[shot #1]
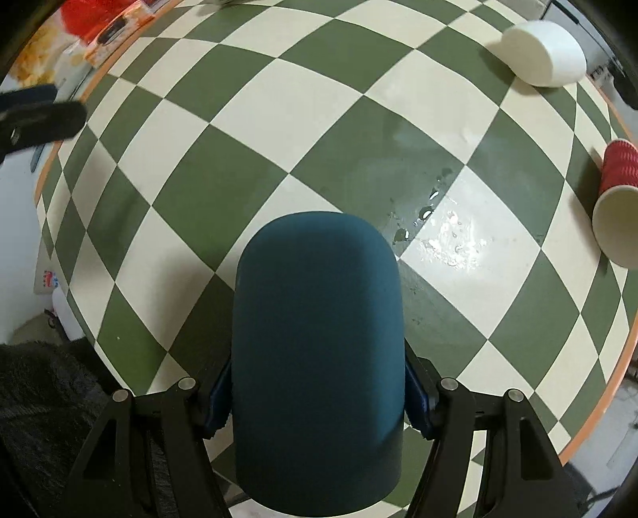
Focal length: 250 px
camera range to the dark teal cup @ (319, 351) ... 7.1 centimetres.
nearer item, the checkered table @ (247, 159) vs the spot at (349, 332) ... The spot at (349, 332).
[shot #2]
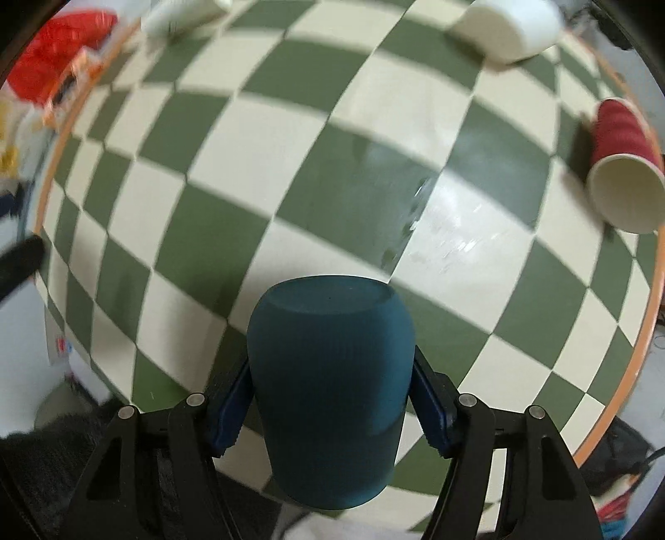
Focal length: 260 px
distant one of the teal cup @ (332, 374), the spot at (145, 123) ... The spot at (145, 123).
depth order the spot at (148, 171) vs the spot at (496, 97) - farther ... The spot at (148, 171).
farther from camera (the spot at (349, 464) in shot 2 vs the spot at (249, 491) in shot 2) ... The spot at (249, 491) in shot 2.
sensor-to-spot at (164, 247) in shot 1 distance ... 15.8 centimetres.
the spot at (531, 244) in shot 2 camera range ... 13.6 centimetres.
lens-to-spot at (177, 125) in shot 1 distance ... 15.8 centimetres.
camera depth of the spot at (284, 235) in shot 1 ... 8.6 centimetres.
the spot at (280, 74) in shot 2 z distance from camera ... 14.3 centimetres.
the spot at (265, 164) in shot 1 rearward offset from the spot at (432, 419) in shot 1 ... 8.6 centimetres.
